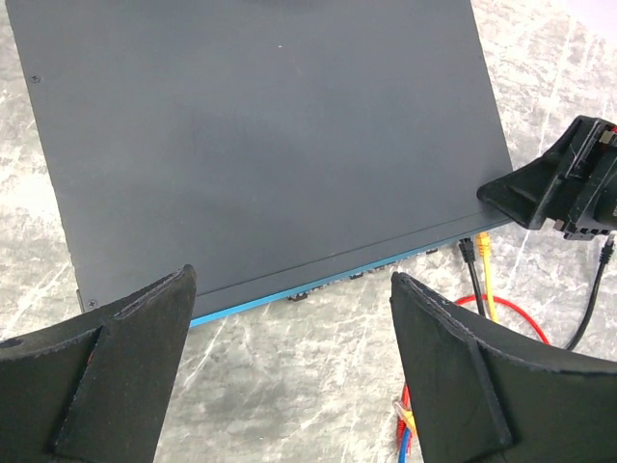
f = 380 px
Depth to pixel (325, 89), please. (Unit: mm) 338
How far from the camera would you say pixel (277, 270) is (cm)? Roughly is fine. 30
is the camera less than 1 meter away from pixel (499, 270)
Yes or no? yes
